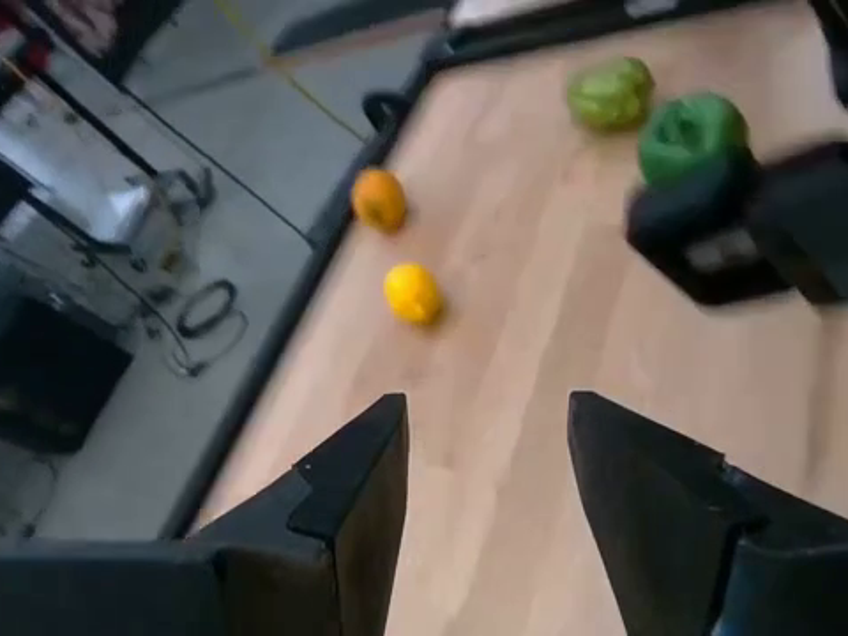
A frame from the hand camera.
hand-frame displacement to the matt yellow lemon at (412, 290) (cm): left: 2.8, down: 9.7, forward: 41.5
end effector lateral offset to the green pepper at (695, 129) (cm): right: 18.9
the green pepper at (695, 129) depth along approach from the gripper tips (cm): 35.9
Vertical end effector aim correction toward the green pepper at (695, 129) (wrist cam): up
